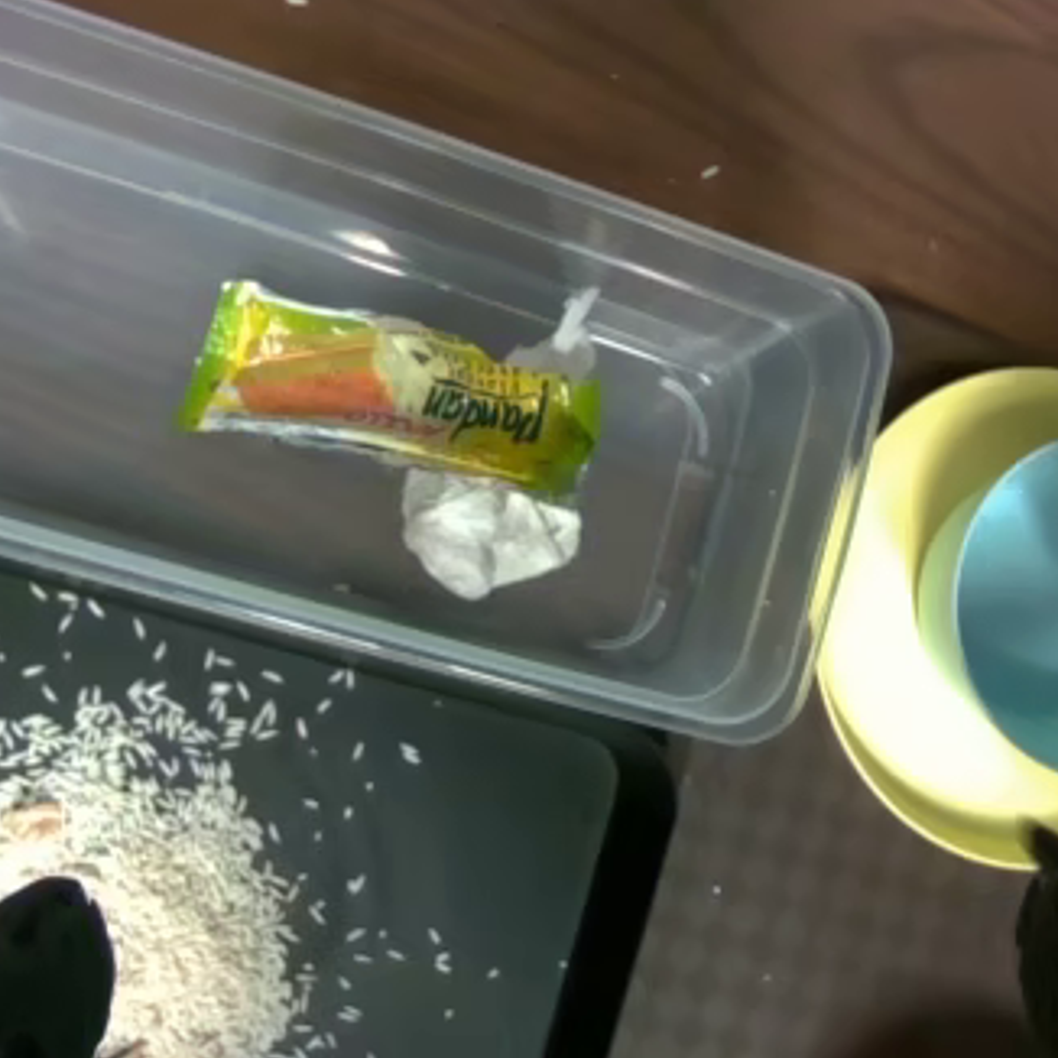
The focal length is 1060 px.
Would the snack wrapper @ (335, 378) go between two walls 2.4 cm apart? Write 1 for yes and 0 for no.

0

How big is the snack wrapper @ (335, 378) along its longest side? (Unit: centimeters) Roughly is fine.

approximately 13 cm

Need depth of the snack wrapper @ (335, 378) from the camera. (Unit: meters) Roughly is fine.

approximately 0.34 m

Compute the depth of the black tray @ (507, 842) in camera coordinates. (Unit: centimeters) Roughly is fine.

approximately 38 cm

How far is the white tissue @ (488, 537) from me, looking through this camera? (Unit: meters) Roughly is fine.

approximately 0.34 m

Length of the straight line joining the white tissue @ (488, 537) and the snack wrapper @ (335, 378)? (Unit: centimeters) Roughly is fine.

approximately 7 cm

